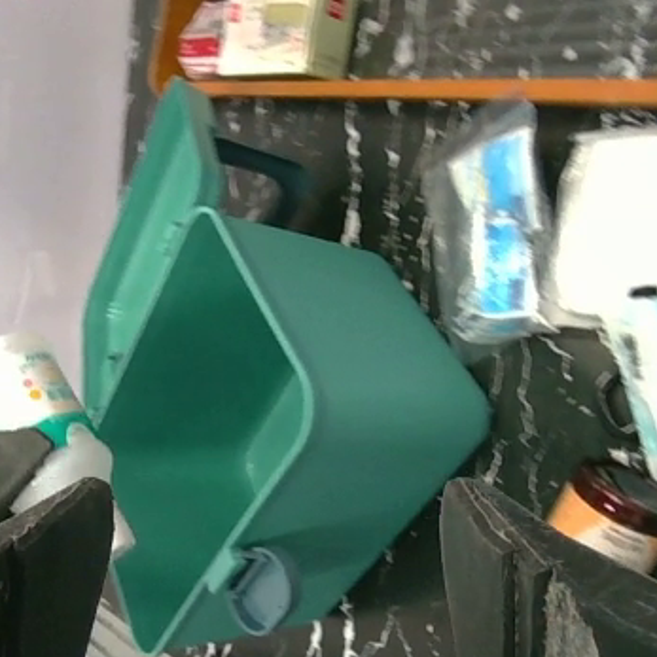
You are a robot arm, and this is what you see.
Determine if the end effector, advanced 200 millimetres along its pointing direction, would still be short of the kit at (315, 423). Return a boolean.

False

